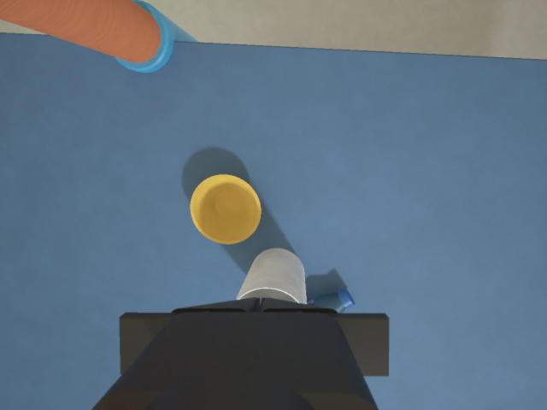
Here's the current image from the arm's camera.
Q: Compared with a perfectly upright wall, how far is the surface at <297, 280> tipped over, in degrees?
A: 2
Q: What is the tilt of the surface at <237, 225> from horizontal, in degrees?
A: 54
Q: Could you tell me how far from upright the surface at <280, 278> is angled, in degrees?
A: 2
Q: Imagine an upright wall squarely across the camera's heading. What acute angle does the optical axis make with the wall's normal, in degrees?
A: 75
